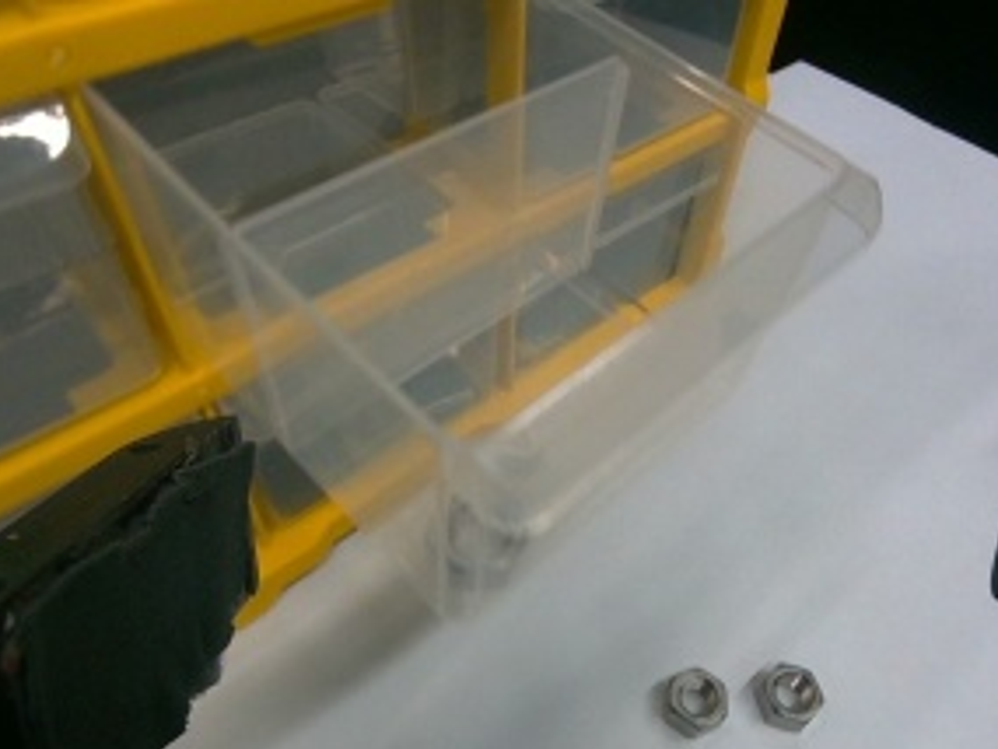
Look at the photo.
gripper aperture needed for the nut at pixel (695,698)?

2.3 centimeters

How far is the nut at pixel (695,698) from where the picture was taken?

27.8 centimeters

